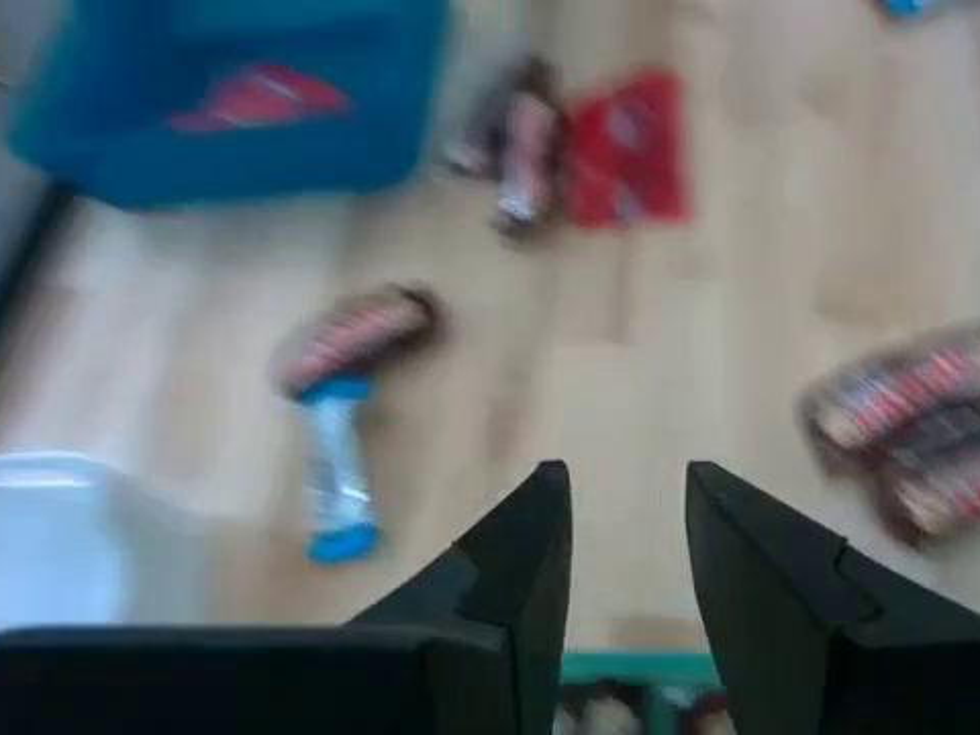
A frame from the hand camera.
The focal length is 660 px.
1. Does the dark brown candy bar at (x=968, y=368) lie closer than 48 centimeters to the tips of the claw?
Yes
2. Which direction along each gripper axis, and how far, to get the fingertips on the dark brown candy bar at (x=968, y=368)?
Right by 15.4 centimeters, then down by 3.5 centimeters, then forward by 15.9 centimeters
